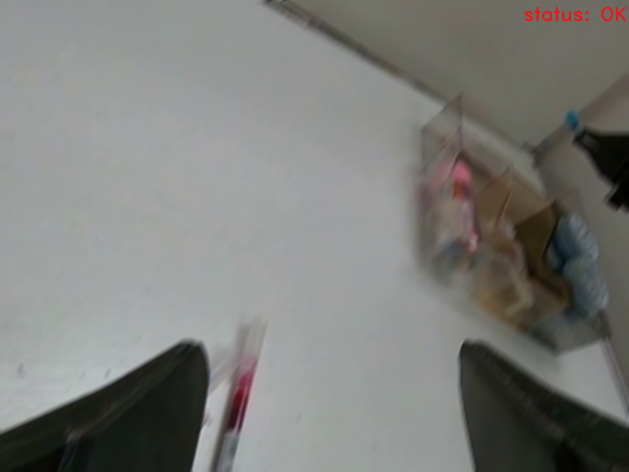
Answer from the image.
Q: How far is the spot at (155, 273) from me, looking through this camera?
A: Roughly 36.9 cm
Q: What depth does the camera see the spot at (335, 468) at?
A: Roughly 37.3 cm
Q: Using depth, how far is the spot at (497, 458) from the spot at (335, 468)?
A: Roughly 29.2 cm
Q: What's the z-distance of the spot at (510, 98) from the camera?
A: Roughly 85.8 cm
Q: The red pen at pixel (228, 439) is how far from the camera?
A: Roughly 33.2 cm
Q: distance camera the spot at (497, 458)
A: Roughly 10.3 cm
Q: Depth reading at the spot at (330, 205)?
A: Roughly 52.0 cm
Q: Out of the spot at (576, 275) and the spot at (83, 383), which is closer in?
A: The spot at (83, 383)
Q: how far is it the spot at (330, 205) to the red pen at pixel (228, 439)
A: Roughly 24.5 cm
